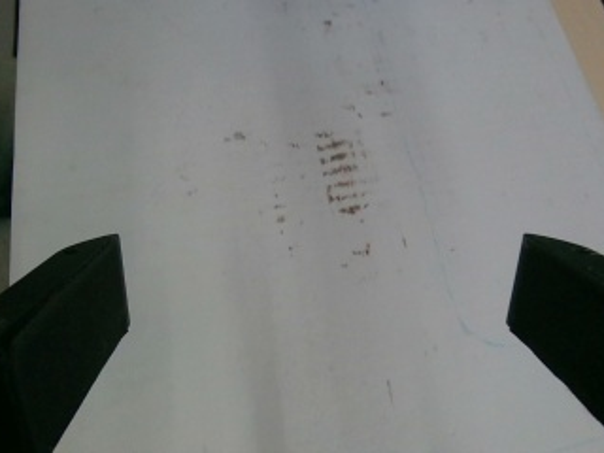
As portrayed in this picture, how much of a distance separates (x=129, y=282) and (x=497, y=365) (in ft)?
0.868

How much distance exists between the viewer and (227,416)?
25.6 centimetres

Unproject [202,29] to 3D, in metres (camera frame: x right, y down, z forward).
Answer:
(-0.085, -0.169, 0.346)

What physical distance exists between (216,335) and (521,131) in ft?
1.030

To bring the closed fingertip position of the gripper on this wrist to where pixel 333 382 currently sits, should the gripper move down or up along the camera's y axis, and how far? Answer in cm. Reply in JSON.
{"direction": "down", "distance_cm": 9.7}

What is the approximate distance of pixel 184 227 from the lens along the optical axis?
28.9cm

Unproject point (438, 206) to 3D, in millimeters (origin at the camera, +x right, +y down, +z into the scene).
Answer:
(108, -16, 332)

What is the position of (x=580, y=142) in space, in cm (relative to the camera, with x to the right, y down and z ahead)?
(25.0, -7.6, 38.0)

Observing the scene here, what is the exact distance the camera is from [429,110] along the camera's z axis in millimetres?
361

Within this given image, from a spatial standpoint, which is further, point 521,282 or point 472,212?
point 472,212

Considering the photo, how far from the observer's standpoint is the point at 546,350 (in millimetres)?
90

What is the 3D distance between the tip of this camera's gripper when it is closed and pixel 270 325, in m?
0.179

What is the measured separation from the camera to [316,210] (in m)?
0.312

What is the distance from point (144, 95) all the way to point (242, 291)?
0.173 meters

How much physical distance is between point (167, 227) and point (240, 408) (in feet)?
0.431

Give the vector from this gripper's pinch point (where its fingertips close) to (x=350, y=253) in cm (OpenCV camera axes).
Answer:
(3.2, 1.4, 19.3)

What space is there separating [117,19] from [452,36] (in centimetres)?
30.2

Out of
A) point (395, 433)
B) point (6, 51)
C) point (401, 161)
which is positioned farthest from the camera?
point (6, 51)

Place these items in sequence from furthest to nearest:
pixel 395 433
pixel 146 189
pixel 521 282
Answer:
pixel 146 189
pixel 395 433
pixel 521 282

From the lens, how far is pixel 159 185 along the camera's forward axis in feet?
0.968

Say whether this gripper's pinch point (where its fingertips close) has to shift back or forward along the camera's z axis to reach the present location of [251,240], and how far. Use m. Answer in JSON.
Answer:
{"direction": "forward", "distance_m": 0.182}

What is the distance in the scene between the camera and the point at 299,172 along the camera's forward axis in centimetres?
31.9

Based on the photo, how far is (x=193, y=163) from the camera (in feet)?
1.003

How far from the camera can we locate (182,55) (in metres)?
0.334

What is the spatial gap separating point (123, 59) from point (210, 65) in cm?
6.9

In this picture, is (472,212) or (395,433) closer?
(395,433)

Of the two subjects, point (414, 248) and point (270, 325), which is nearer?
point (270, 325)
